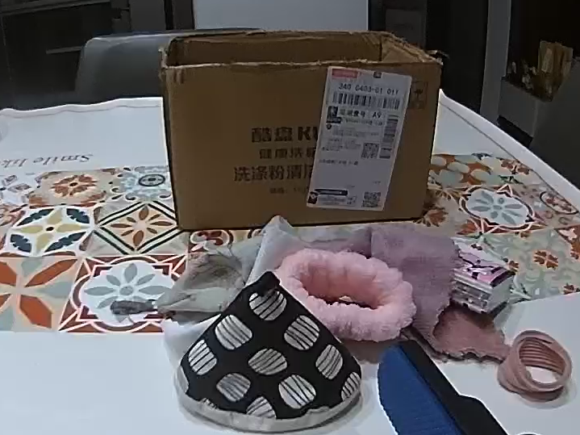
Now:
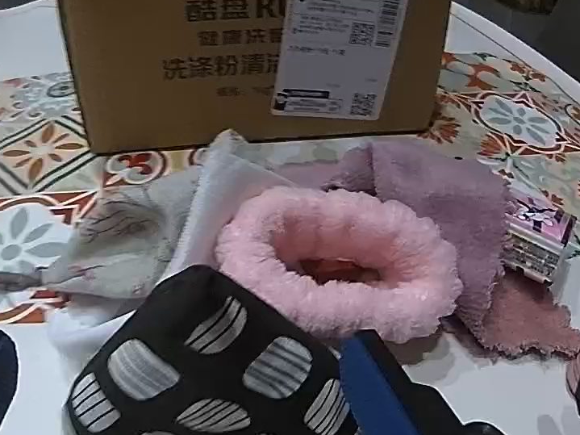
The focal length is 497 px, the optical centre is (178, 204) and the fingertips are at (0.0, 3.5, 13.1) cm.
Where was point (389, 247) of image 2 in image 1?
[370, 284]
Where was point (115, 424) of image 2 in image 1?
[213, 368]
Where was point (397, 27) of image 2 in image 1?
[395, 144]
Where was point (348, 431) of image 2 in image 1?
[342, 377]
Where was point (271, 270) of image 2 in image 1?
[300, 294]
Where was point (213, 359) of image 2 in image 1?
[269, 324]
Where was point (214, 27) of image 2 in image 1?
[269, 146]
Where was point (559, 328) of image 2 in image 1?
[494, 343]
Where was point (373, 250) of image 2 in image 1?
[361, 287]
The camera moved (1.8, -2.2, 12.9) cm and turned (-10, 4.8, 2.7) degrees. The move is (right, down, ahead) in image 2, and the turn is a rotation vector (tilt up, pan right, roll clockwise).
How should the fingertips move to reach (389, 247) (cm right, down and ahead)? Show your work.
Same point in image 1: (370, 284)
Lens distortion: too large to triangulate
Estimated depth ~ 16.5 cm
Right of the camera ~ 7.5 cm
Down from the camera ~ 1.5 cm
Offset = (right, down, depth) - fingertips = (7.5, 1.5, 16.5) - (0.0, 3.5, 13.1) = (7.5, -2.0, 3.4) cm
Between the fingers? no
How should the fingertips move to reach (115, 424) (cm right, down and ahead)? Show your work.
Same point in image 1: (213, 368)
Lens distortion: large, but it has little effect on this depth
Without the rotation = (213, 368) rotated by (10, -4.8, -2.7) degrees = (176, 275)
Parallax in y = 275 - 424 = -149 px
Pixels from centre = 275 - 204 = 71 px
Depth = (focal length * move down - pixels from centre * move ahead) / parallax = (497 * (-2.2) - 71 * 12.9) / (-149) = (-1093.4 - 915.9) / (-149) = -2009.3 / (-149) = 13.5 cm
Right of the camera ~ -1.8 cm
Down from the camera ~ 6.4 cm
Offset = (right, down, depth) - fingertips = (-1.8, 6.4, 13.5) - (0.0, 3.5, 13.1) = (-1.8, 2.9, 0.4) cm
Between the fingers? no
